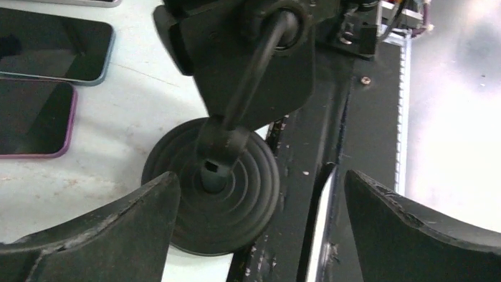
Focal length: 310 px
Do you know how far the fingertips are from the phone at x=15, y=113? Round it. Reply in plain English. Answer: Around 23cm to the phone at x=15, y=113.
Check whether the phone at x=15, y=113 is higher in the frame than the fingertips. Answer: Yes.
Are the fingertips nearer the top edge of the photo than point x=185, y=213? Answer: Yes.
